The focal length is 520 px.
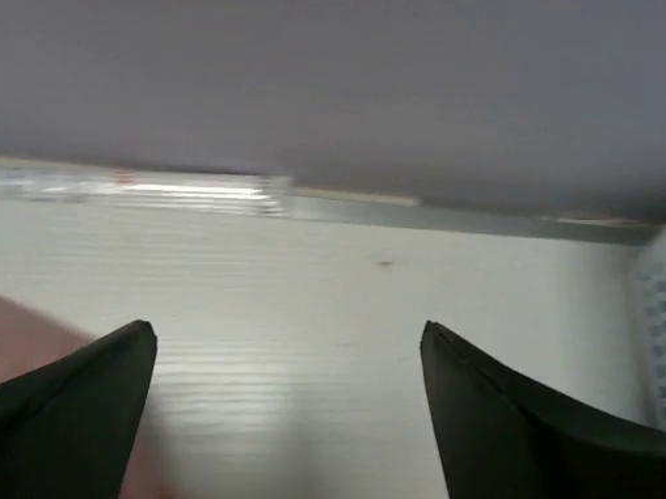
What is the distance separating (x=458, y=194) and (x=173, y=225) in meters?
0.162

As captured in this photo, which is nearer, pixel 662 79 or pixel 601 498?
pixel 601 498

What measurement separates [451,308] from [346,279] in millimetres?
59

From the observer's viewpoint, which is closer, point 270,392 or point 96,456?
point 96,456

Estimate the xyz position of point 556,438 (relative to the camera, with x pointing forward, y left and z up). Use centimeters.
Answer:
(7.2, -3.2, -2.7)

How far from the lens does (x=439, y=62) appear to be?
205mm

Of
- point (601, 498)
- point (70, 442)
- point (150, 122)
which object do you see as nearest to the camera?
point (601, 498)

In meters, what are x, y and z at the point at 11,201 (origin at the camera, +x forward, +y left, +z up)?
(0.237, 0.153, 0.023)

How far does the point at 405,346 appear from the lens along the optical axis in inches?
10.29

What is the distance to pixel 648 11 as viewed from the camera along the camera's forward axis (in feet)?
0.606

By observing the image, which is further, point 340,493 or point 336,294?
point 336,294

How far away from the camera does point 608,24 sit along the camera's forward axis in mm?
189

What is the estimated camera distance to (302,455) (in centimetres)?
23.0

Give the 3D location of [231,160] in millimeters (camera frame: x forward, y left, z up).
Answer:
(266, 53, 46)

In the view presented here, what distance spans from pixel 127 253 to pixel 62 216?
0.036 meters

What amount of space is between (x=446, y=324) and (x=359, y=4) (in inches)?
6.37

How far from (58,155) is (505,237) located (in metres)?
0.247

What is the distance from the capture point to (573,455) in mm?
67

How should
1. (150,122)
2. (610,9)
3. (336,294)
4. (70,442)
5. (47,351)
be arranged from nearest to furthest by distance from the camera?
(70,442) → (610,9) → (47,351) → (150,122) → (336,294)

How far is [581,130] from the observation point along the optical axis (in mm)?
248

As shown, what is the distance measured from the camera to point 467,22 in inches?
7.35

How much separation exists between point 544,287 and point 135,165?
0.769 feet

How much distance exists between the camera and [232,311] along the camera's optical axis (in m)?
0.245
